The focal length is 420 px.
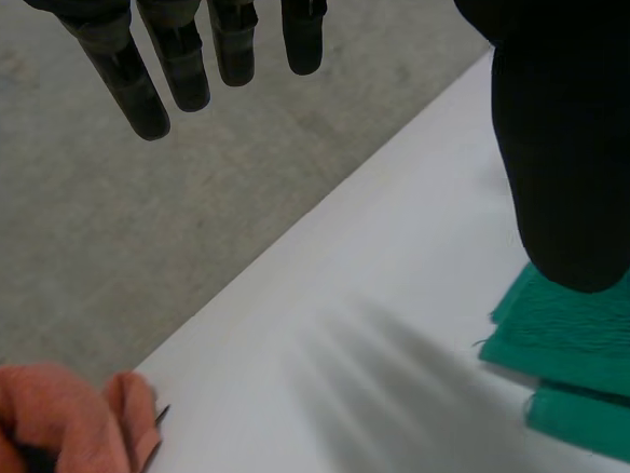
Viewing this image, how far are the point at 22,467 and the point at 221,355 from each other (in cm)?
19.2

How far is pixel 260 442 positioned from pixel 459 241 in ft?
0.71

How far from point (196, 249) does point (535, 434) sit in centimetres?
54.5

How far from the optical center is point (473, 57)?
2.488ft

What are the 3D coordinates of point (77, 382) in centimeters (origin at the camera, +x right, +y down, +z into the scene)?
(-21.4, 13.2, 38.0)

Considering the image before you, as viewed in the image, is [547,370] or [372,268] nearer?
[547,370]

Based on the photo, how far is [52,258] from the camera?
58.7 centimetres

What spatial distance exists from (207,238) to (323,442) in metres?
0.44

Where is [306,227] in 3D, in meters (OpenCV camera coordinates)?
(-0.012, -0.014, 0.641)

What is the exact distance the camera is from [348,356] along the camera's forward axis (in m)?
0.32

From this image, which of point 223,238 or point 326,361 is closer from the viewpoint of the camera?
point 326,361

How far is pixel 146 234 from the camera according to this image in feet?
2.04

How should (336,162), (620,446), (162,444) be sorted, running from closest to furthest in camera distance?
(620,446)
(162,444)
(336,162)

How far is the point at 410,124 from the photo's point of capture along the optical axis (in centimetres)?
71.8

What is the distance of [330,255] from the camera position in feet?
1.61

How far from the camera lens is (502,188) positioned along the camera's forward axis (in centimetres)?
36.4

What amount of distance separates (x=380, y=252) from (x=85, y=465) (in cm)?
30.9

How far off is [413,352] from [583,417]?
0.11 metres

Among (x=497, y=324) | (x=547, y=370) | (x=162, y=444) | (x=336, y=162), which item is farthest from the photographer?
(x=336, y=162)

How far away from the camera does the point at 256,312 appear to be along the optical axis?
1.640 ft

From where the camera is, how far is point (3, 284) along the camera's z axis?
573 millimetres

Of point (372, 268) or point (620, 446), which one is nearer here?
point (620, 446)

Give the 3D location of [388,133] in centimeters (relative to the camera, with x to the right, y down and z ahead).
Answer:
(12.7, -17.7, 72.7)
